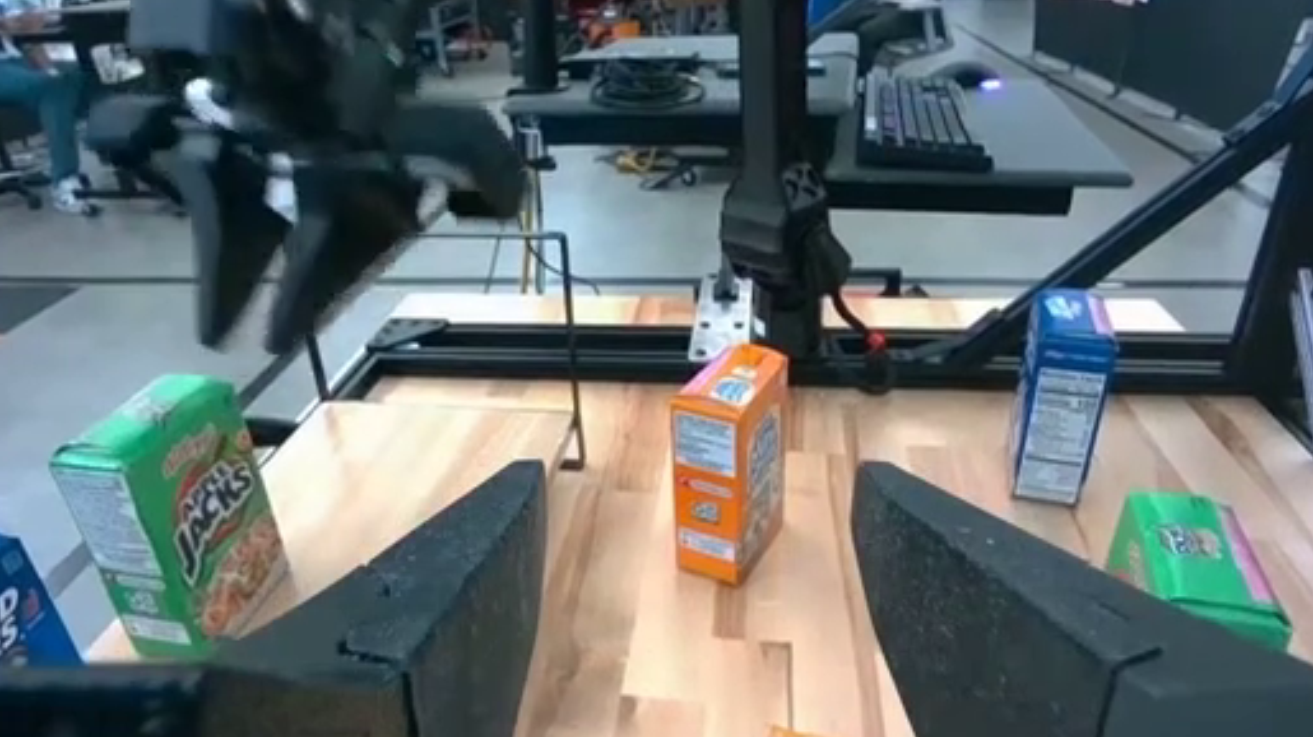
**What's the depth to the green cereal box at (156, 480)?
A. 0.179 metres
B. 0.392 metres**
B.

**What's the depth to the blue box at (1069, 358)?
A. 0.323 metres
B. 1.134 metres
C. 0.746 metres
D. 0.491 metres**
D.

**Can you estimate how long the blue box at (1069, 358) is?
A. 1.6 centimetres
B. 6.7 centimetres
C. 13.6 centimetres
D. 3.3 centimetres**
C.

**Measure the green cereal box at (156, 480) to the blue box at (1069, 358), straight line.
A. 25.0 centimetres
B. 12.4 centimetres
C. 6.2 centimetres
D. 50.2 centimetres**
D.

